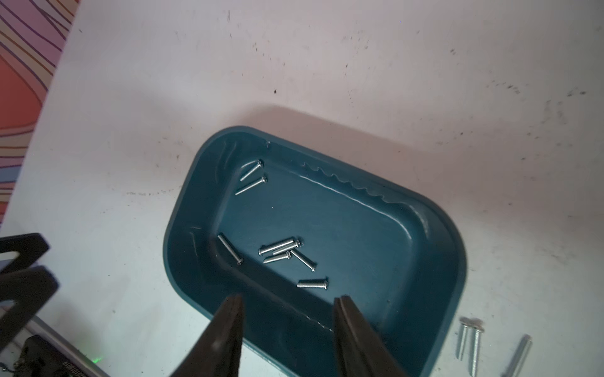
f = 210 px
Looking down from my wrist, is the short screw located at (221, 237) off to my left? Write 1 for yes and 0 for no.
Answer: 1
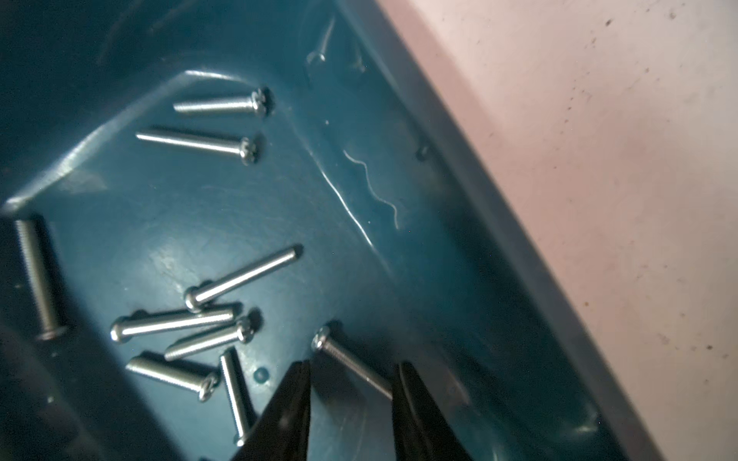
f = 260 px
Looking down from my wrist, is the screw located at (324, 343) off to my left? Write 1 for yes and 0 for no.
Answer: 1
